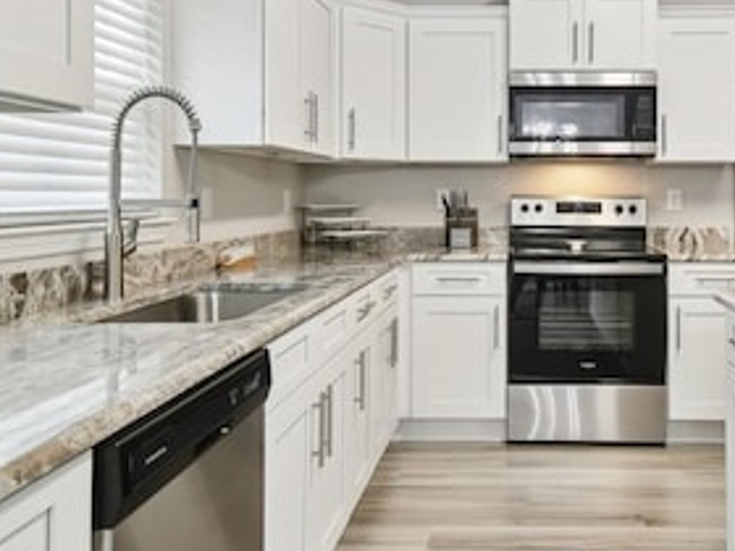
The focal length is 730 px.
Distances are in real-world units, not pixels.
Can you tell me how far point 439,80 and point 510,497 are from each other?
6.90ft

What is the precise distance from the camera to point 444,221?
13.6 feet

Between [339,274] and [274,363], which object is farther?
[339,274]

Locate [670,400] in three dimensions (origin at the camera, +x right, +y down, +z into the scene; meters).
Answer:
(1.49, 0.61, 3.40)

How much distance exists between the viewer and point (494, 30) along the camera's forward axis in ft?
12.1

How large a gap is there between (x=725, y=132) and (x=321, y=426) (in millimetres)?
2581

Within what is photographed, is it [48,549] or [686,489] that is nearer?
[48,549]

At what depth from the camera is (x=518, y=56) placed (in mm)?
3609

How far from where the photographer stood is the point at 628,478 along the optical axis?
3065 mm

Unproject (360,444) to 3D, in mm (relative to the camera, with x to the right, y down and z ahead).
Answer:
(3, 619, 2826)

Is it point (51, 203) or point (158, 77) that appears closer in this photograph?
point (51, 203)

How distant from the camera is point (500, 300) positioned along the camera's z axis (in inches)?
141

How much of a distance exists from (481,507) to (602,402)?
3.10 ft

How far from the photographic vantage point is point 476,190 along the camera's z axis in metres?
4.17

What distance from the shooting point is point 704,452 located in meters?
3.32

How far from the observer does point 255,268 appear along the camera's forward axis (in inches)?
125

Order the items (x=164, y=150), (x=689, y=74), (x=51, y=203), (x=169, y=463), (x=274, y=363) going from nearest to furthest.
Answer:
(x=169, y=463), (x=274, y=363), (x=51, y=203), (x=164, y=150), (x=689, y=74)

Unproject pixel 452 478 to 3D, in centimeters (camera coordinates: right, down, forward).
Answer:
(40, 88, 323)

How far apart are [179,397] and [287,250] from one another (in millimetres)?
2676

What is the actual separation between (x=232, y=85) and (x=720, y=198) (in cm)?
273

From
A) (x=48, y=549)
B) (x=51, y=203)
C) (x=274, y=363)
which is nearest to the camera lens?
(x=48, y=549)

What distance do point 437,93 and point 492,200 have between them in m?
0.74

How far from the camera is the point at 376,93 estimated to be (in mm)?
3757
